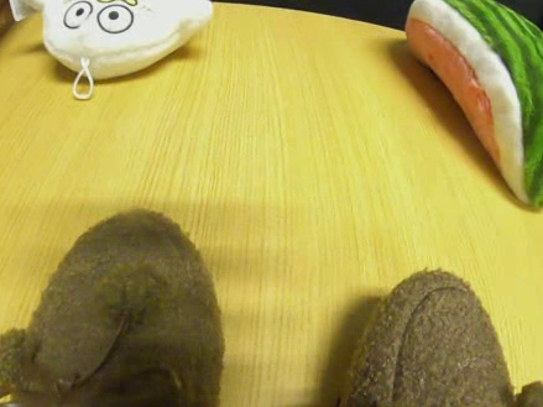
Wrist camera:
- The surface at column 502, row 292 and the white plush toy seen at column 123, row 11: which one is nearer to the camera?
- Going with the surface at column 502, row 292.
